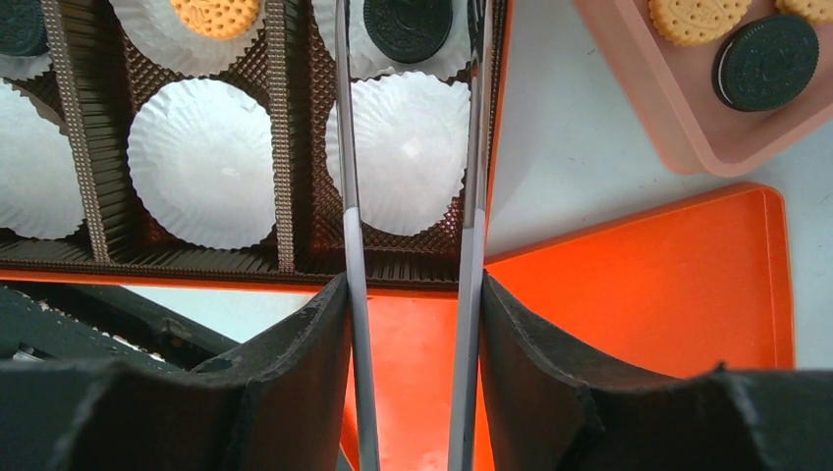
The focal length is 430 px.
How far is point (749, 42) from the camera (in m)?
0.21
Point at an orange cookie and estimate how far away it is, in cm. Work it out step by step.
Pixel: (218, 19)
Edge pixels: (182, 19), (254, 19)
Span in pixels = 254 - 182 = 72 px
Actual span ≈ 3.9 cm
Distance from the camera = focal length · actual span / span in pixels = 430 · 3.9 / 72 = 23.3 cm
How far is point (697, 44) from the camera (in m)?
0.22
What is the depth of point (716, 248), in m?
0.28
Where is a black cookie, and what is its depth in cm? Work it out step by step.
Pixel: (406, 24)
Edge pixels: (367, 31), (448, 31)
Span in pixels = 448 - 367 = 81 px
Actual span ≈ 4.3 cm
Distance from the camera = focal length · actual span / span in pixels = 430 · 4.3 / 81 = 22.8 cm
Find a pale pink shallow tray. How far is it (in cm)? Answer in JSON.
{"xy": [715, 139], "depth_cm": 23.6}
